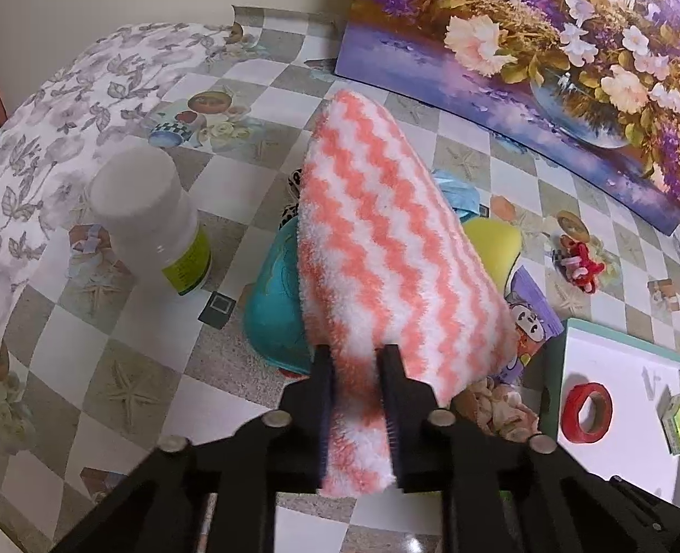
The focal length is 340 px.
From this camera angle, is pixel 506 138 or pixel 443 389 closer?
pixel 443 389

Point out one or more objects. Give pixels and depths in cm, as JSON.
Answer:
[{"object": "orange-and-white zigzag cloth", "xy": [382, 243], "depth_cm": 13.2}, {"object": "white bottle", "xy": [152, 226], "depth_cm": 14.9}]

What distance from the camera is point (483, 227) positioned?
226 mm

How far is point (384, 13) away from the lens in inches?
11.51

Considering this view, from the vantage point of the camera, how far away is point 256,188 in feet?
0.898

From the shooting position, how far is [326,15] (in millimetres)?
339

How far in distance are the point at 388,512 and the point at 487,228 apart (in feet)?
0.688

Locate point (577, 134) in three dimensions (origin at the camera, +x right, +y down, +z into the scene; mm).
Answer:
(303, -181, 321)

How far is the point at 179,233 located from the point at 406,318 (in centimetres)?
12.9

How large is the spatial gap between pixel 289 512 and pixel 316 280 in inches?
6.14

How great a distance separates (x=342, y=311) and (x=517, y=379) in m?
0.191

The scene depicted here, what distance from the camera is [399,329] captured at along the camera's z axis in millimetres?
122

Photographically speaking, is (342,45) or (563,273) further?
(342,45)

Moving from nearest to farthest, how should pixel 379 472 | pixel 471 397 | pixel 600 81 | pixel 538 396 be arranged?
pixel 379 472, pixel 471 397, pixel 538 396, pixel 600 81

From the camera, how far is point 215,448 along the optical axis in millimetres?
71

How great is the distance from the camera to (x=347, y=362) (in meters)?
0.117

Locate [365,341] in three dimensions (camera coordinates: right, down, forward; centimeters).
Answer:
(0.9, 2.3, 11.9)

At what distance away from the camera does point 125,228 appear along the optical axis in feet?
0.457
